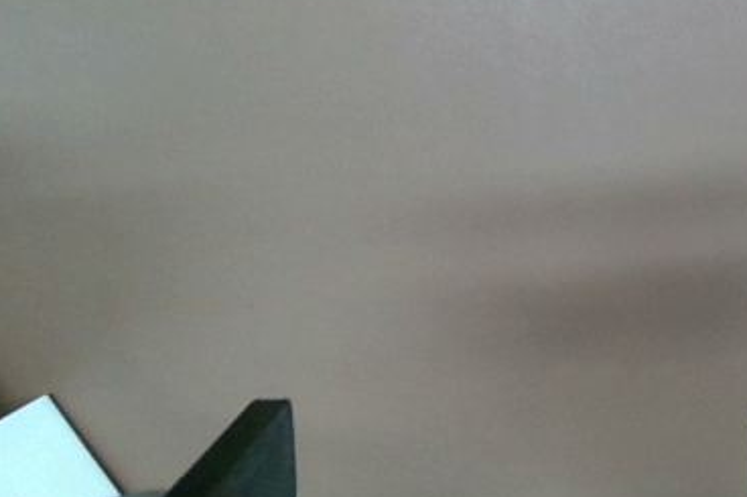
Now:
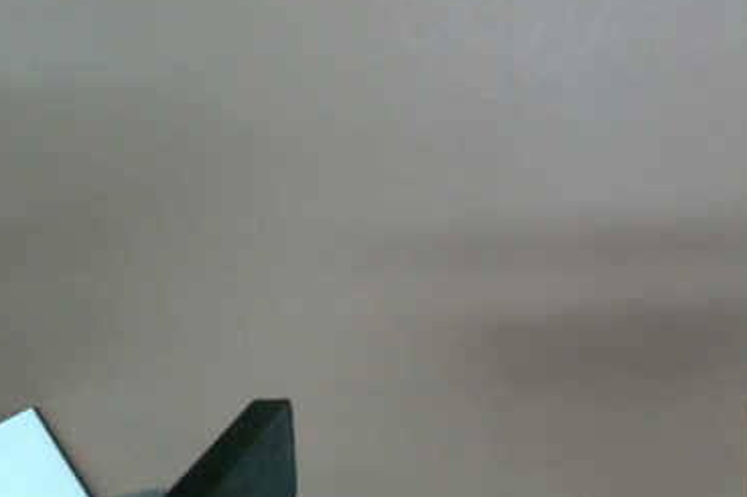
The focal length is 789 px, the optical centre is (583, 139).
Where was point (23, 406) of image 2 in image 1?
[37, 394]
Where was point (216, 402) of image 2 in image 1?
[228, 381]
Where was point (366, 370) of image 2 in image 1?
[376, 342]
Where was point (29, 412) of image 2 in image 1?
[44, 399]
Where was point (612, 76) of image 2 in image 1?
[610, 31]
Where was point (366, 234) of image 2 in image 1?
[368, 206]
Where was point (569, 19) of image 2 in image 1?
out of view
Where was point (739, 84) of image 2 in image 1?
[743, 33]
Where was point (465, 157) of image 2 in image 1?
[464, 122]
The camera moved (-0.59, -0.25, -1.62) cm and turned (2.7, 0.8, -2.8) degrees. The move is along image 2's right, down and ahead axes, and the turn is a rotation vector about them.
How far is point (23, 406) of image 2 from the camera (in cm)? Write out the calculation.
Same point in image 1: (37, 394)
Lens distortion: too large to triangulate
Depth by eye ≈ 60.5 cm
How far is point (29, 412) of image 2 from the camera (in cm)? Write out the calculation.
Same point in image 1: (44, 399)
Lens distortion: too large to triangulate
Depth by eye ≈ 59.6 cm
